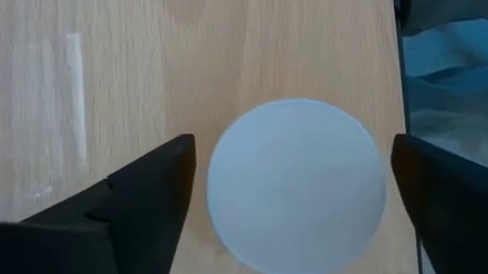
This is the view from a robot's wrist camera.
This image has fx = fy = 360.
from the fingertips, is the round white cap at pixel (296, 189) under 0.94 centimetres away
No

